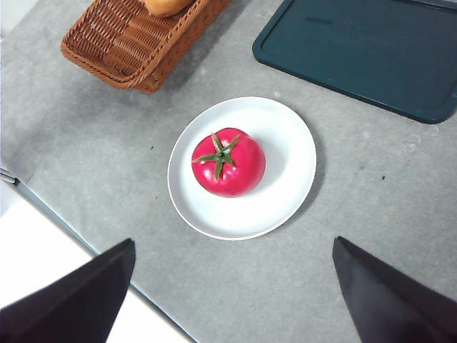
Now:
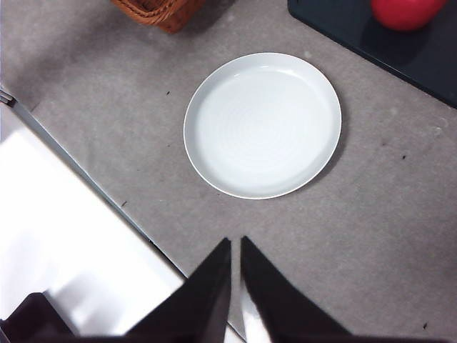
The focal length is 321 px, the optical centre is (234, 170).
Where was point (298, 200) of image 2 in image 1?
[286, 235]
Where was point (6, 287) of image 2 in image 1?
out of view
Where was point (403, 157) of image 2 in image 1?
[383, 178]
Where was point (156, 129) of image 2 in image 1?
[143, 184]
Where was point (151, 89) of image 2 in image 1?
[136, 146]
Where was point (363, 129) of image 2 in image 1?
[340, 156]
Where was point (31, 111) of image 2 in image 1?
[27, 183]
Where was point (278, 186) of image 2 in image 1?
[265, 223]
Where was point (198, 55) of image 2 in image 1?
[177, 109]
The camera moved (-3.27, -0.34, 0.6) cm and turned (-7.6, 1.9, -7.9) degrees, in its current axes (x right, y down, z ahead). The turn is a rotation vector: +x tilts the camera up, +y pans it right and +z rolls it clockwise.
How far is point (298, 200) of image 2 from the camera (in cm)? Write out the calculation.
Same point in image 1: (286, 235)
Lens distortion: small
With the camera's turn undone = (286, 235) rotated by (7.6, -1.9, 7.9) degrees = (268, 197)
Disparity in x = 268 - 298 = -30 px
Pixels from centre = 268 - 234 = 34 px
Depth = (focal length * move right - pixels from centre * move ahead) / disparity = (321 * (-3.27) - 34 * 0.6) / (-30) = (-1049.67 - 20.4) / (-30) = -1070.07 / (-30) = 35.7 cm
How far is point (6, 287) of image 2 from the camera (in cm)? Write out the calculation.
Same point in image 1: out of view, so can't triangulate
Depth ~ 40.8 cm
